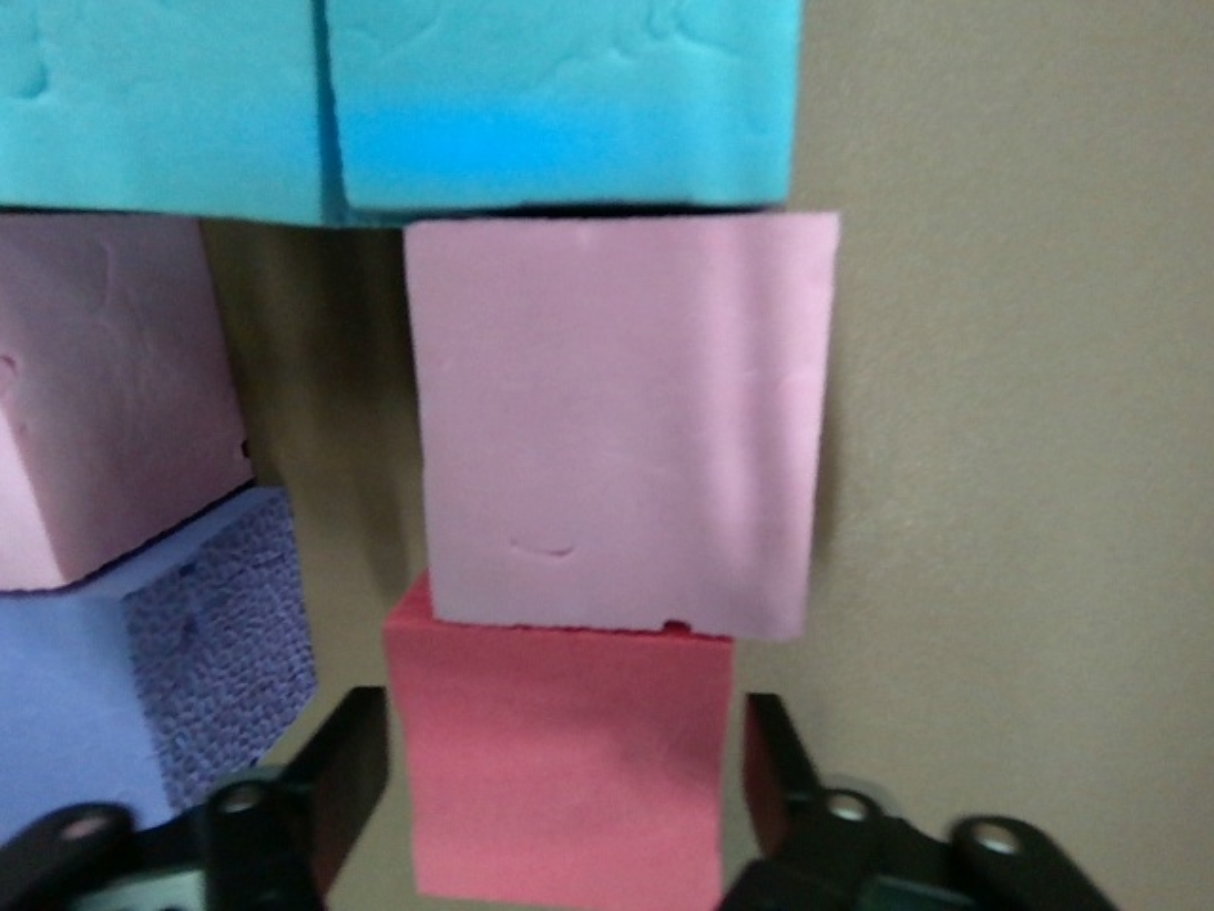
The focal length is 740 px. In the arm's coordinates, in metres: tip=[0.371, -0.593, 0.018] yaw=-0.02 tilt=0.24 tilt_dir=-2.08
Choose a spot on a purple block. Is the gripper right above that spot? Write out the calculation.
Purple block: pixel (154, 678)
Spot straight below the gripper: (566, 741)
Error right in the picture ~ -0.073 m
Error up in the picture ~ 0.030 m
Picture right, in the arm's axes = (cos(yaw), sin(yaw)) = (cos(-0.02), sin(-0.02)) = (1.000, -0.020)
Picture up, in the arm's axes = (-sin(yaw), cos(yaw)) = (0.020, 1.000)
Move = error right * picture right + error up * picture up = -0.073 * (1.000, -0.020) + 0.030 * (0.020, 1.000) = (-0.072, 0.031) m
New position = tip + move = (0.371, -0.593) + (-0.072, 0.031) = (0.299, -0.562) m
Distance to move = sqrt((-0.072)**2 + 0.031**2) = 0.078 m
Lined up (within 0.02 m)? 0.078 >= 0.02, so no
